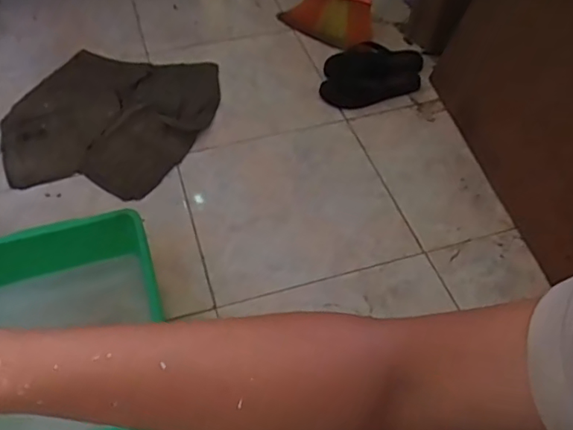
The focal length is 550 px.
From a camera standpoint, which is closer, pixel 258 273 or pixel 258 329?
pixel 258 329

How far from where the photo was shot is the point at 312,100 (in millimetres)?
1354

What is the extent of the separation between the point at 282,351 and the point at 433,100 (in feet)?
3.79

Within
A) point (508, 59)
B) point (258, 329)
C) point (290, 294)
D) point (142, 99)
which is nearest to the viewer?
point (258, 329)

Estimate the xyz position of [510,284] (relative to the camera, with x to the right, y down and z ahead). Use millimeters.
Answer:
(411, 127, 1020)

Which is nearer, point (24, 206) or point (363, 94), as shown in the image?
point (24, 206)

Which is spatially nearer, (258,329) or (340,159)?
(258,329)

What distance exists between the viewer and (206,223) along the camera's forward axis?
43.06 inches

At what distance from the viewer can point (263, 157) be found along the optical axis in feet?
3.93

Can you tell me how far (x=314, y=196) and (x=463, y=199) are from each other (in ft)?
1.01

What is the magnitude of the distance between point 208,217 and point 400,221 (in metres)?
0.38

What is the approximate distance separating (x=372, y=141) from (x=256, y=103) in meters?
0.29

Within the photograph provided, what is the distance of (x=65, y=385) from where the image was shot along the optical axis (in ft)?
0.93

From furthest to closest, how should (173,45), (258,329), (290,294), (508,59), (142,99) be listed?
(173,45) → (142,99) → (508,59) → (290,294) → (258,329)

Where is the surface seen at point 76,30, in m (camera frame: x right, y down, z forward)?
(-0.625, -0.550, 1.650)

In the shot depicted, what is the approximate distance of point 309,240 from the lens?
3.447 feet

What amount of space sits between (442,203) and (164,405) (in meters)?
0.94

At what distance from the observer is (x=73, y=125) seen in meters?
1.23

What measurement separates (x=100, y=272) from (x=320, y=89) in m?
0.70

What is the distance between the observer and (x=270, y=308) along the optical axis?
0.97m

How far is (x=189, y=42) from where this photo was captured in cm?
150.7

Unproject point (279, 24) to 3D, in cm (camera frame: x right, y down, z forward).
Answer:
(-2.1, -54.1, 157.8)

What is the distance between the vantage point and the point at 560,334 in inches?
10.59
